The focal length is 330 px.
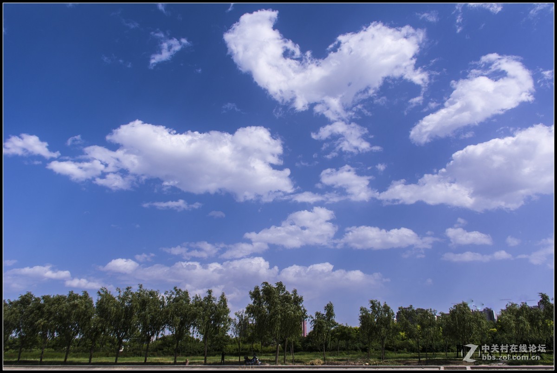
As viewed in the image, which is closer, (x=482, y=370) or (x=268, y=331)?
(x=482, y=370)

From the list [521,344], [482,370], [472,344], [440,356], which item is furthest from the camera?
[440,356]

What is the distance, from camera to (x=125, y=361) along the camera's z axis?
137 feet

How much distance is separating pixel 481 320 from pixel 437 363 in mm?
7890

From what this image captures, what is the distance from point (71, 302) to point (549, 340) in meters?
57.1

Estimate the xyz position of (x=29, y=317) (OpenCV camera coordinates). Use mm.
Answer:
(-29789, 15687, 39312)

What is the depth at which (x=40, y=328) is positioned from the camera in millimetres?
38625

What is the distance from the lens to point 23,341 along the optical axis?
130 feet

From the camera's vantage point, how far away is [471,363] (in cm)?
3584

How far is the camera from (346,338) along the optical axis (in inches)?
2276

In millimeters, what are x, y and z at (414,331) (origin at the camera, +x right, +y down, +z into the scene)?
(18664, 19908, 45094)

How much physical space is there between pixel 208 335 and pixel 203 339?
52.7 inches

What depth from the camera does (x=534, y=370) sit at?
82.3 feet

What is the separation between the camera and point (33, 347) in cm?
4412

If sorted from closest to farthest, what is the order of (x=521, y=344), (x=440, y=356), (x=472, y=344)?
(x=521, y=344)
(x=472, y=344)
(x=440, y=356)

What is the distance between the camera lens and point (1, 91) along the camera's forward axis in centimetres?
1647

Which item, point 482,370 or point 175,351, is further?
point 175,351

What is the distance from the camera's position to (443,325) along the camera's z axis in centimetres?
4622

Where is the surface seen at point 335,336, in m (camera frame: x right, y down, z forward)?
(9.85, 26.05, 56.81)

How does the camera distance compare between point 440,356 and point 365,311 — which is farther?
point 440,356

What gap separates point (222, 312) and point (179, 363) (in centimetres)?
708

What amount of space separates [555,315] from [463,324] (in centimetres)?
915

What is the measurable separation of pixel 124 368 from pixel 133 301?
11.4 m
